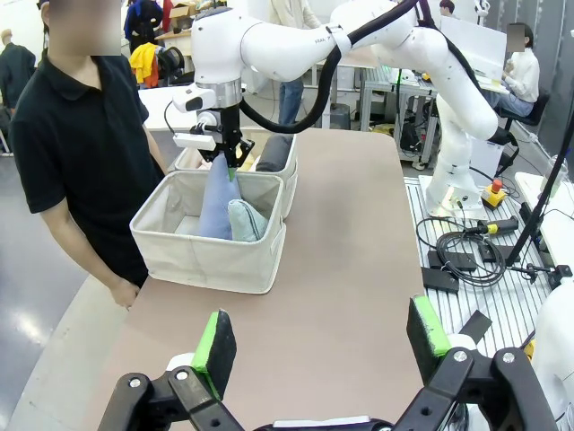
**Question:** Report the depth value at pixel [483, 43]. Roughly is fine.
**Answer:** Approx. 72 in

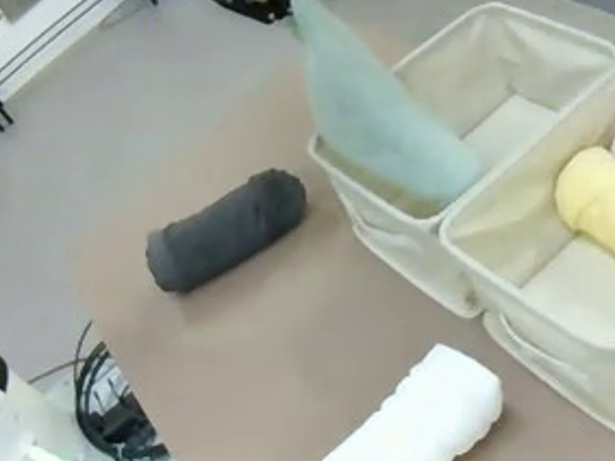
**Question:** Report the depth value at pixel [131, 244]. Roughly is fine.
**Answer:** Approx. 44 in

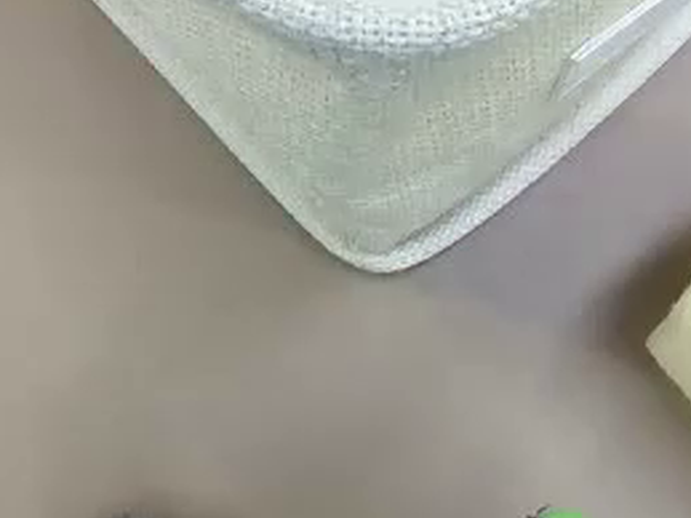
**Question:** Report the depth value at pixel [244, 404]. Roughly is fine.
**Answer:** Approx. 10 in

